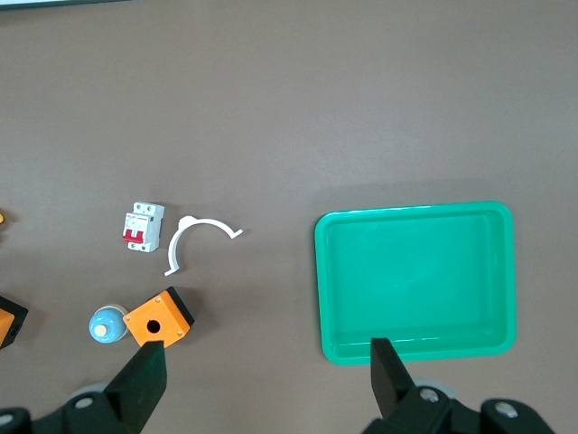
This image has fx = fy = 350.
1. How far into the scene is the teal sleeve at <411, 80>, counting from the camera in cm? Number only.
Not in the image.
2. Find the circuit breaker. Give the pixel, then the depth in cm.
<144, 226>, 54.4 cm
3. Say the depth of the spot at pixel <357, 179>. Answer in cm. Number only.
60.3
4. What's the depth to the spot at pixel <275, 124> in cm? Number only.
59.7
